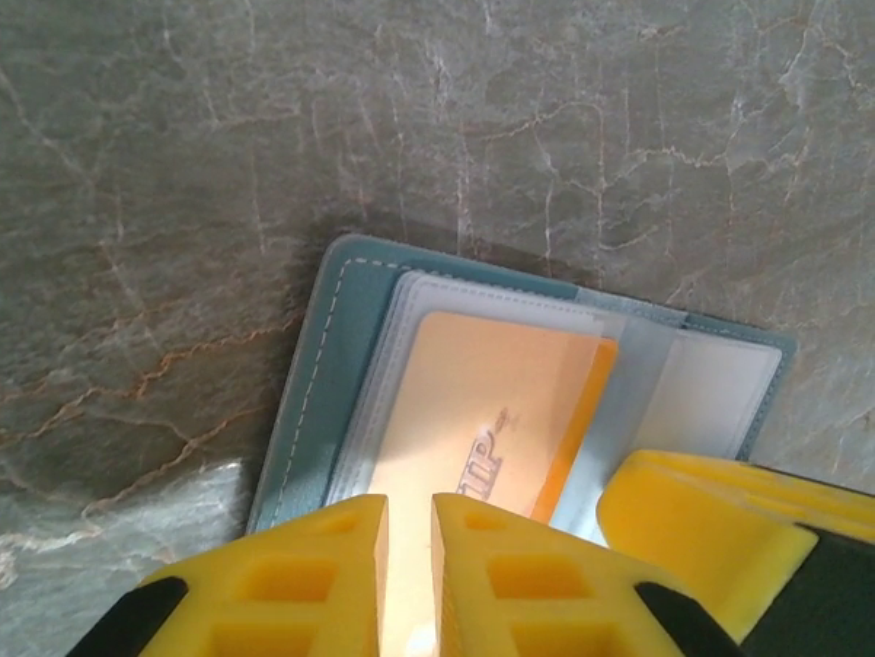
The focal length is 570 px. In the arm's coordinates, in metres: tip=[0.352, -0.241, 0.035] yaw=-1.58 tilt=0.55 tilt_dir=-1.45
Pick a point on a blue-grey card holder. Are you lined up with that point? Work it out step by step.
Blue-grey card holder: at (315, 380)
Where the gripper would land: (371, 476)
Gap right in the picture ≈ -0.008 m
Gap up in the picture ≈ 0.021 m
Picture right, in the arm's axes = (cos(yaw), sin(yaw)) = (cos(-1.58), sin(-1.58)) = (-0.009, -1.000)
Picture up, in the arm's axes = (-sin(yaw), cos(yaw)) = (1.000, -0.009)
Move = gap right * picture right + gap up * picture up = -0.008 * (-0.009, -1.000) + 0.021 * (1.000, -0.009) = (0.021, 0.008) m
Goal = tip + move = (0.352, -0.241) + (0.021, 0.008) = (0.373, -0.233) m
Distance to move = sqrt(0.021^2 + 0.008^2) = 0.022 m
Lined up (within 0.02 m)? 0.022 >= 0.02, so no
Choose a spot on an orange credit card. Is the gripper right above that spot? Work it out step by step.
Orange credit card: at (511, 396)
Where the gripper would land: (371, 476)
Gap right in the picture ≈ 0.031 m
Gap up in the picture ≈ 0.007 m
Picture right, in the arm's axes = (cos(yaw), sin(yaw)) = (cos(-1.58), sin(-1.58)) = (-0.009, -1.000)
Picture up, in the arm's axes = (-sin(yaw), cos(yaw)) = (1.000, -0.009)
Move = gap right * picture right + gap up * picture up = 0.031 * (-0.009, -1.000) + 0.007 * (1.000, -0.009) = (0.007, -0.031) m
Goal = tip + move = (0.352, -0.241) + (0.007, -0.031) = (0.359, -0.272) m
Distance to move = sqrt(0.007^2 + (-0.031)^2) = 0.032 m
Lined up (within 0.02 m)? 0.032 >= 0.02, so no
